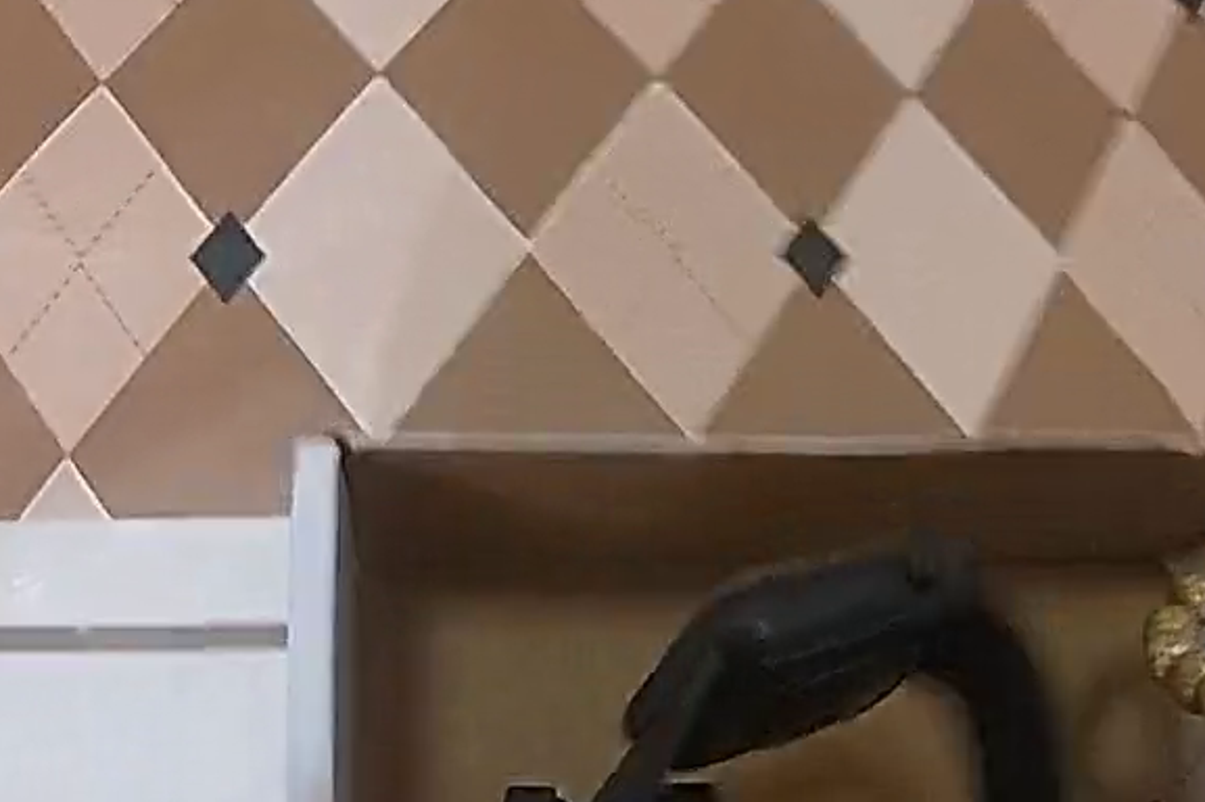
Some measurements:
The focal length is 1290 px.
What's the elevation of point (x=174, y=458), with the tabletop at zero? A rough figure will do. 0 inches.
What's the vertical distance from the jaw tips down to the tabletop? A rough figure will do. 4 inches.
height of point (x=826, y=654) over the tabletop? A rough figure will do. 4 inches.
